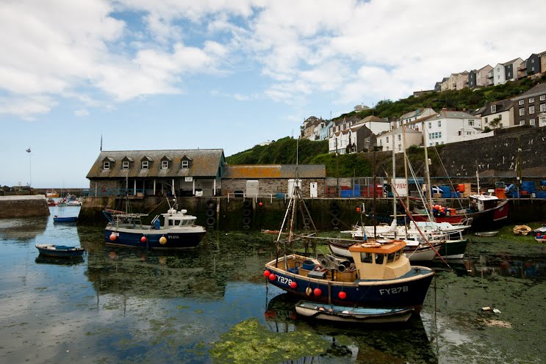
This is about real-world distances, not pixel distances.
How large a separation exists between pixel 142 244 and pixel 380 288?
72.8ft

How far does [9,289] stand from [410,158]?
204ft

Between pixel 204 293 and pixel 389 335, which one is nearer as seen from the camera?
pixel 389 335

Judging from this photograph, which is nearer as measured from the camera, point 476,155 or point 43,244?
point 43,244

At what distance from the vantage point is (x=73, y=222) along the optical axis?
4852 centimetres

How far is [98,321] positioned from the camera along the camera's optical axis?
15.7m

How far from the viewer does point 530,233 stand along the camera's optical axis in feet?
111

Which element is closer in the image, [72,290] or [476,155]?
[72,290]

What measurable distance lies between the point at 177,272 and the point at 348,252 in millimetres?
10725

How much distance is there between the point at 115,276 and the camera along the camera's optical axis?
23.1m

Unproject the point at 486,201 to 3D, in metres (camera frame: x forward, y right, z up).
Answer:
(37.15, 20.77, -1.85)

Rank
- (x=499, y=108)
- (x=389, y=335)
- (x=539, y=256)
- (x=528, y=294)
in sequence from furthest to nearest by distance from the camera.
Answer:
(x=499, y=108) → (x=539, y=256) → (x=528, y=294) → (x=389, y=335)

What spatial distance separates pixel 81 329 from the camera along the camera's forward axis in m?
14.8

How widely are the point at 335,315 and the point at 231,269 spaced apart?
411 inches

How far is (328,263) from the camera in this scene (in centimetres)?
1778

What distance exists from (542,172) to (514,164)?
16.0 ft

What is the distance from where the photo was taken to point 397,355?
1268 centimetres

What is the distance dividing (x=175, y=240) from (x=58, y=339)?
53.9ft

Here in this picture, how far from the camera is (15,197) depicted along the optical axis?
58.1 metres

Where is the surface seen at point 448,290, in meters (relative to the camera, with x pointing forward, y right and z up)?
(19.28, 8.74, -5.37)

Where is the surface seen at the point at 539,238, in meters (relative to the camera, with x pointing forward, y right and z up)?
(31.21, 21.67, -4.58)

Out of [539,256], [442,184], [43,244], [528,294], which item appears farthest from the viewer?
[442,184]

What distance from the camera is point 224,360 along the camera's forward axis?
40.2 feet
